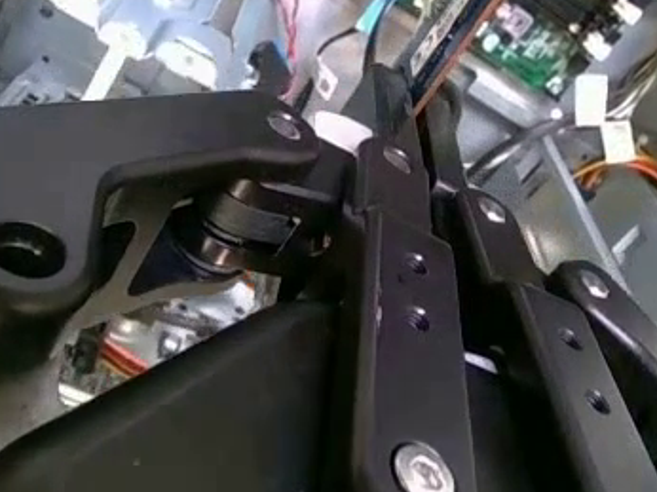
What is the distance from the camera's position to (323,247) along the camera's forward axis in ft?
0.36

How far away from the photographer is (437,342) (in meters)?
0.08

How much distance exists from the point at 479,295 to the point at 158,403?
0.05 m

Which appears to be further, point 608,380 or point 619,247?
point 619,247

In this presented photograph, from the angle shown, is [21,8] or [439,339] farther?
[21,8]

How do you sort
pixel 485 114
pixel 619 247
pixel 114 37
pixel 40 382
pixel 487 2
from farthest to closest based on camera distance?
pixel 485 114 > pixel 619 247 > pixel 114 37 > pixel 487 2 > pixel 40 382

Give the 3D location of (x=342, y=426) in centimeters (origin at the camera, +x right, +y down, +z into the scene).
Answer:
(0.1, 1.6, 7.0)

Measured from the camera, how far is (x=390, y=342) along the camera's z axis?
0.259 ft

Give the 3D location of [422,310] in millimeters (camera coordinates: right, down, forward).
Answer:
(11, 7, 87)

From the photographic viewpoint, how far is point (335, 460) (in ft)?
0.22

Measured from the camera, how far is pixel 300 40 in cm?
35.7

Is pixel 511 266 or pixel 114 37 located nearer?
pixel 511 266

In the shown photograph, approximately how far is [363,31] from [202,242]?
24.7 cm

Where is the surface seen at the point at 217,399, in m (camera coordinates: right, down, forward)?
(-0.010, 0.014, 0.072)

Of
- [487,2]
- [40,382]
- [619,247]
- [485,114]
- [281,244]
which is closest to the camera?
[40,382]

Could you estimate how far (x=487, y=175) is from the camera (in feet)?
1.27

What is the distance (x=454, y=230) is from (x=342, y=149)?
0.075ft

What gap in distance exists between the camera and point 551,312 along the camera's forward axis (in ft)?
0.32

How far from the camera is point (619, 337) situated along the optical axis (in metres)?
0.11

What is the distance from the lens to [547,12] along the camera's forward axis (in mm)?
333

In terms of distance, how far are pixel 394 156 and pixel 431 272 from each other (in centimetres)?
3.5
